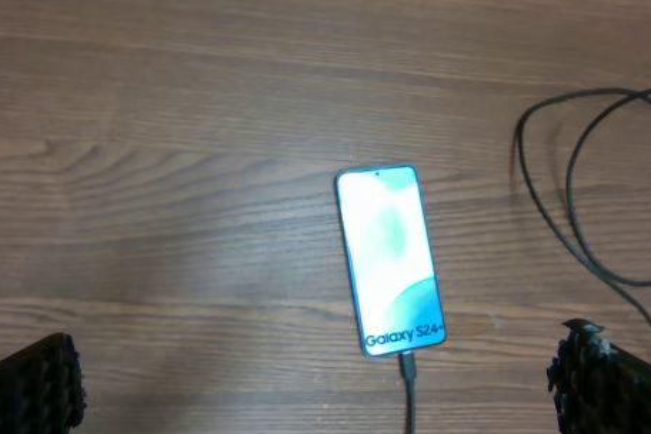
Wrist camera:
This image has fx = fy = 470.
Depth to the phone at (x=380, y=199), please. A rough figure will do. 40 cm.
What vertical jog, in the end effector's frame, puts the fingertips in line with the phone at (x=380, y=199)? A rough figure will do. Down: 11 cm.
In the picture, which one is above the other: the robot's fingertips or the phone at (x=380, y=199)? The phone at (x=380, y=199).
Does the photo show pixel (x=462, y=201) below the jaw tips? No.
